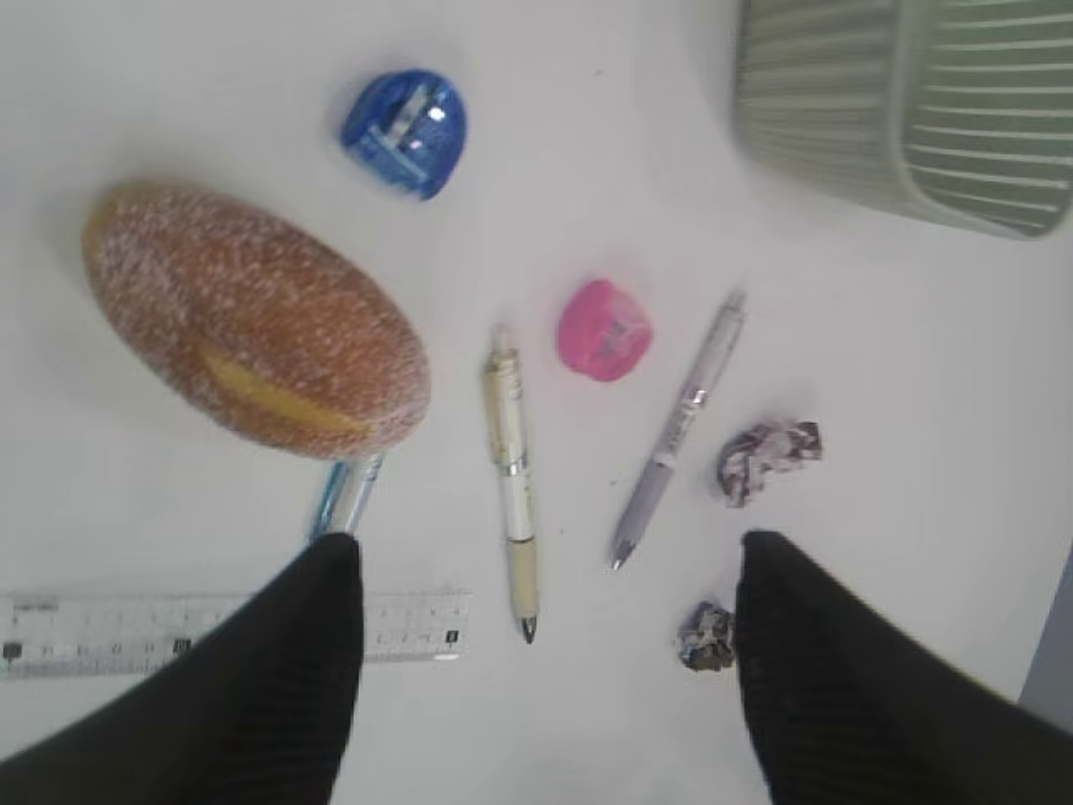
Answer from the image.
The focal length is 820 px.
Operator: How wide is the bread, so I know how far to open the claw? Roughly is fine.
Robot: 56 millimeters
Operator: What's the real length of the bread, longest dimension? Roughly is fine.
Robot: 112 millimeters
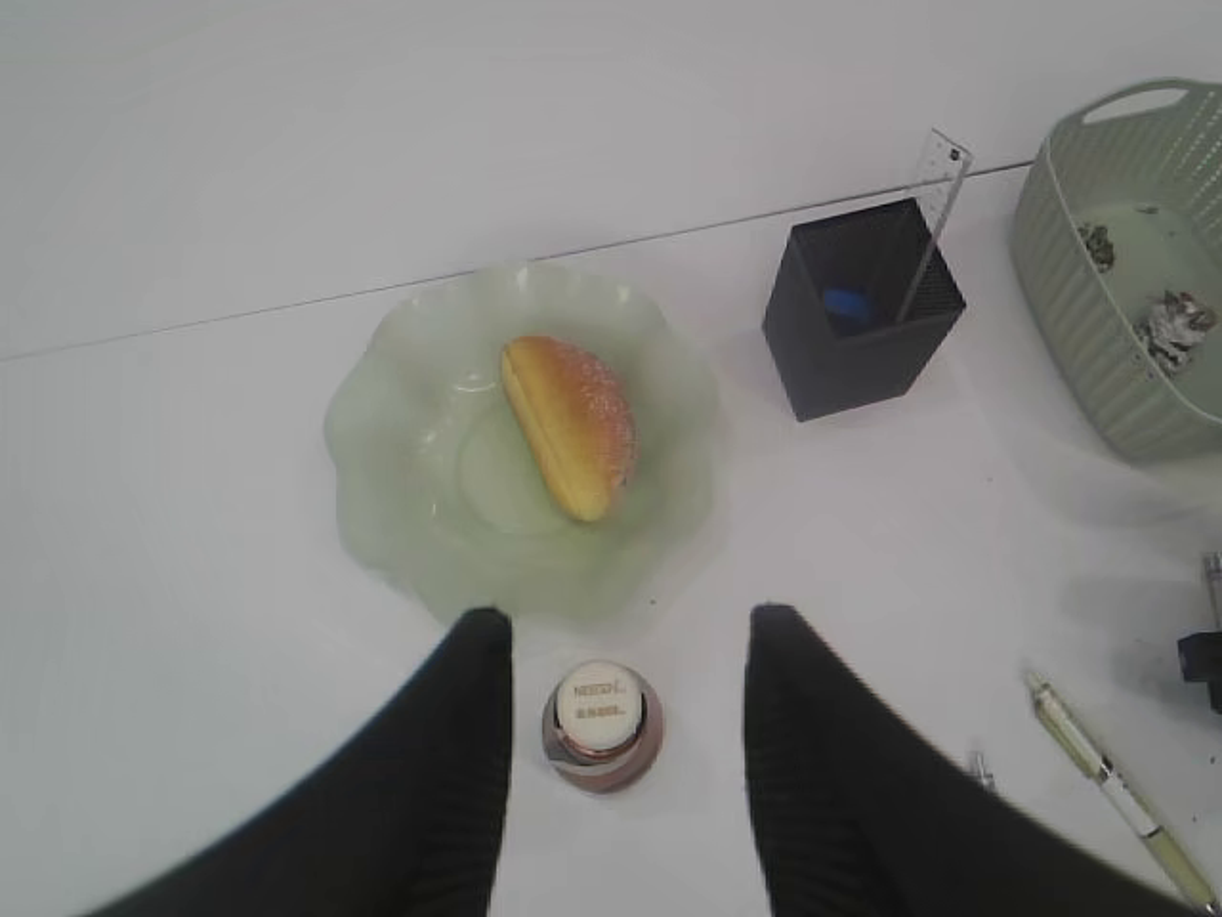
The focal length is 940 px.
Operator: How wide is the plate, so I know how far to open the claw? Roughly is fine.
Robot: 210 millimeters
